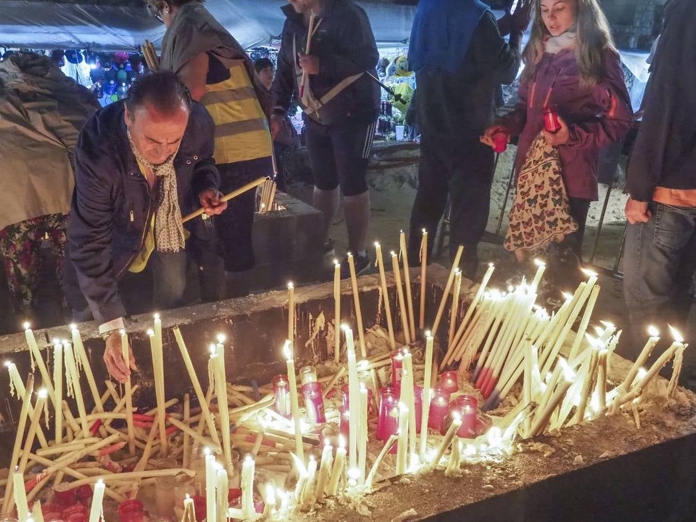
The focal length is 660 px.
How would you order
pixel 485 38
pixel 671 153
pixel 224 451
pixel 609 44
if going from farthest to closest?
1. pixel 485 38
2. pixel 609 44
3. pixel 671 153
4. pixel 224 451

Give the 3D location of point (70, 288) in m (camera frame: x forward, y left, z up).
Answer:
(3.07, 1.32, -0.13)

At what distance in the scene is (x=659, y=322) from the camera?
10.1 ft

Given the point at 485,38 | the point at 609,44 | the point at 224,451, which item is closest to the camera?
the point at 224,451

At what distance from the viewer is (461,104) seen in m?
4.17

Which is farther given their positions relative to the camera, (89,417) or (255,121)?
(255,121)

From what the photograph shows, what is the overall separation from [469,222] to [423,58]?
43.4 inches

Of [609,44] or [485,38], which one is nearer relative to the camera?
[609,44]

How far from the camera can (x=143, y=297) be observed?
4.38 meters

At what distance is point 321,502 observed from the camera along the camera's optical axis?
1743 mm

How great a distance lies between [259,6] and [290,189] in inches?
131

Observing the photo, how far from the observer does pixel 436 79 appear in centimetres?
421

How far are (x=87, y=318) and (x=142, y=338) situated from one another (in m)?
0.49

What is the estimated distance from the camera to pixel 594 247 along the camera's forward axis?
4.99 metres

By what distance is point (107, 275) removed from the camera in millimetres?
2643

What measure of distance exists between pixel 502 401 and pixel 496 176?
5.53 meters

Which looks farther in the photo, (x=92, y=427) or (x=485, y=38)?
(x=485, y=38)

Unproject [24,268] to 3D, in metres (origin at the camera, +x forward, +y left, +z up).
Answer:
(3.88, 1.96, -0.04)

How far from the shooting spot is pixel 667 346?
3.24m

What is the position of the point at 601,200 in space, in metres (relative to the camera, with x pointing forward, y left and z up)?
(8.13, -3.06, 0.73)

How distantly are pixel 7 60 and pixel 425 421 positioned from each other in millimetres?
3047

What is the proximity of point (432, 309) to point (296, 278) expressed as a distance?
1786mm

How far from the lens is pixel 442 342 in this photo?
342 centimetres
